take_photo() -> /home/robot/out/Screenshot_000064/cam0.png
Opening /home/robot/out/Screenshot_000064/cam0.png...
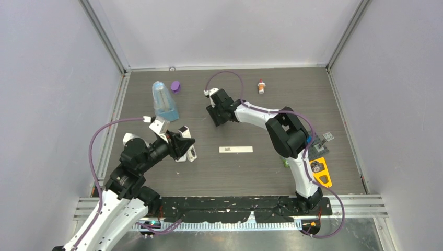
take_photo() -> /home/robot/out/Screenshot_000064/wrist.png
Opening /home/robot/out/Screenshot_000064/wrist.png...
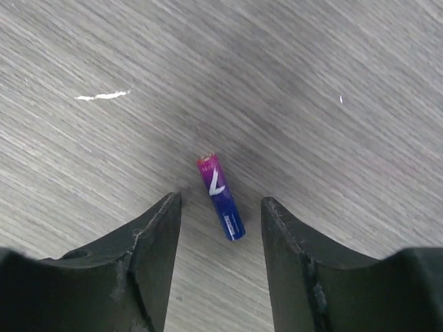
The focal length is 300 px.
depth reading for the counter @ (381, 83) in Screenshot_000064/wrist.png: 14.1 centimetres
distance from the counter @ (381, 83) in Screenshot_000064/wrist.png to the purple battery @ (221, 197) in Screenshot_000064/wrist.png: 9.4 centimetres
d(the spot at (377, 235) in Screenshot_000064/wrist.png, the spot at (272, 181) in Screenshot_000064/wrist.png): 6.5 centimetres
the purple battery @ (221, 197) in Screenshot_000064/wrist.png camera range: 14.3 centimetres
